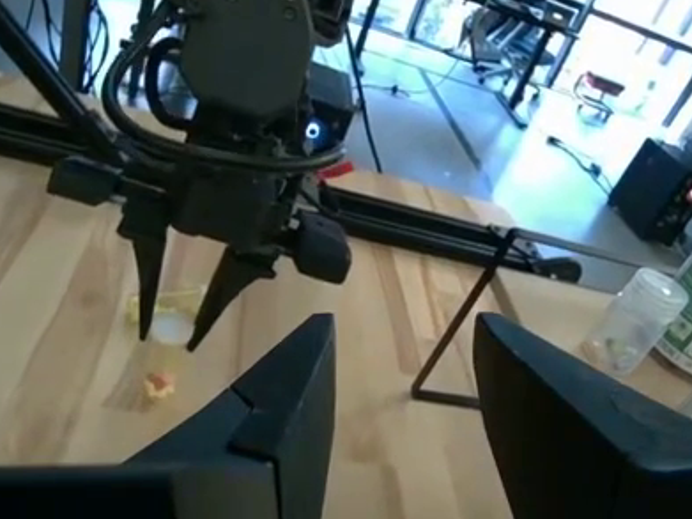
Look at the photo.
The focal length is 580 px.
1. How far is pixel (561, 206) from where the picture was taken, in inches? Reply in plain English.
128.2 in, roughly.
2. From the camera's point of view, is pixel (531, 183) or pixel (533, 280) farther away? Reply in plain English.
pixel (531, 183)
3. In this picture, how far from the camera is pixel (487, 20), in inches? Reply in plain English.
I'd estimate 177.6 in.
